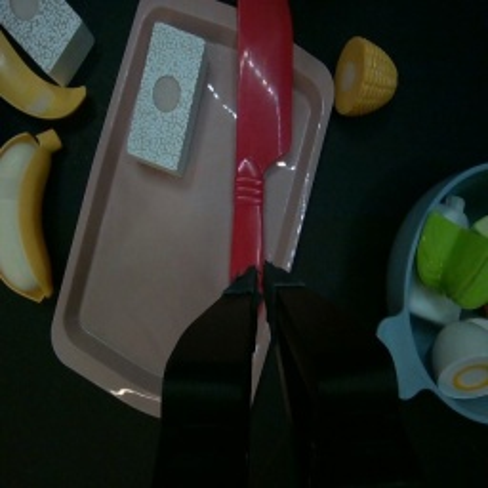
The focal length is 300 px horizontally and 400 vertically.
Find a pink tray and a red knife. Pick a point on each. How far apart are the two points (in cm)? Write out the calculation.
Pink tray: pixel (115, 286), depth ≈ 21.9 cm
Red knife: pixel (254, 115), depth ≈ 21.3 cm
Gap across the image ≈ 13.8 cm
Depth gap = 21.9 - 21.3 = 0.6 cm
Distance = √(gap across the image² + depth gap²) = √(13.8² + 0.6²) = 13.8 cm
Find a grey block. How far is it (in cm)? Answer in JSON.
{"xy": [176, 92], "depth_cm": 20.1}
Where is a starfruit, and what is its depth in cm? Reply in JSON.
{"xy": [443, 248], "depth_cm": 17.3}
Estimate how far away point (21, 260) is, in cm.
20.0
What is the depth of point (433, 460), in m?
0.223
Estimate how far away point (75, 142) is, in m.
0.221
